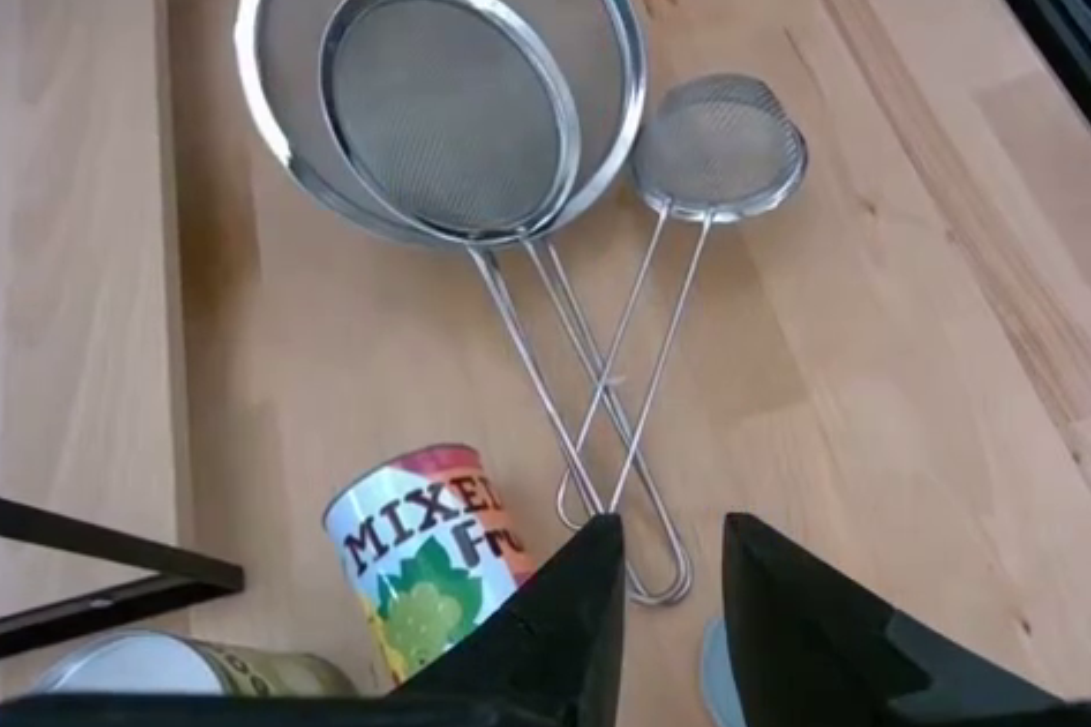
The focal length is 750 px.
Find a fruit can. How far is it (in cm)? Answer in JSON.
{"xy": [437, 564], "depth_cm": 25.2}
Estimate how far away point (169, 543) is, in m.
0.279
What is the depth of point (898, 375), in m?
0.330
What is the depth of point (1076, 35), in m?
0.390
